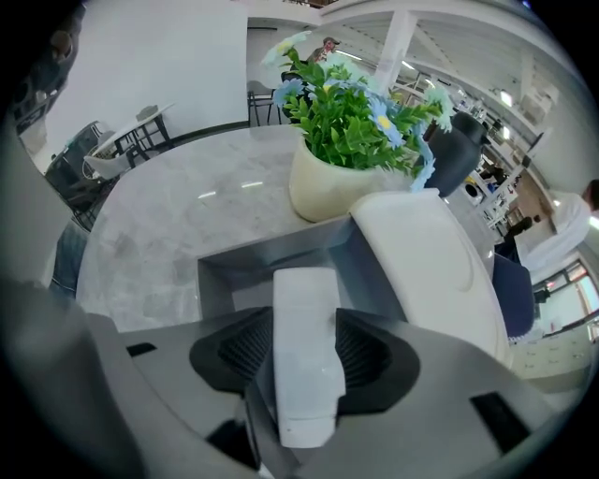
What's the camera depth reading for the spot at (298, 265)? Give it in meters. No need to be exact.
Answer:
0.16
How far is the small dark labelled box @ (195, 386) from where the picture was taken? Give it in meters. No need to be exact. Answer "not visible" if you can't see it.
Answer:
not visible
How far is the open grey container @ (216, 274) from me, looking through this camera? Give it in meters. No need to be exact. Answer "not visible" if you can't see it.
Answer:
0.12
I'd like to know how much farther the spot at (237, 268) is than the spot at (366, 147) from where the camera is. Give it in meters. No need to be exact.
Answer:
0.02
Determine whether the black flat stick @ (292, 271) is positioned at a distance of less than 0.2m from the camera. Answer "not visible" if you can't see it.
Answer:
not visible
